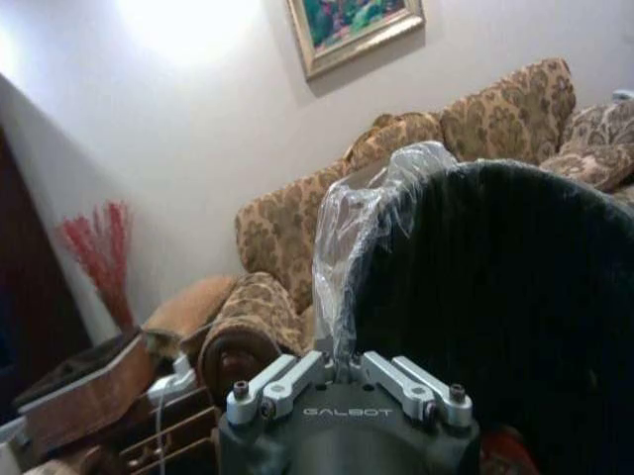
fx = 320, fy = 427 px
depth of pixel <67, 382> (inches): 54.0
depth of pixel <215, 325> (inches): 52.1
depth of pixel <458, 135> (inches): 72.1
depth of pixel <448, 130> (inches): 72.8
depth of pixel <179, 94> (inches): 78.7
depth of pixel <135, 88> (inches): 77.8
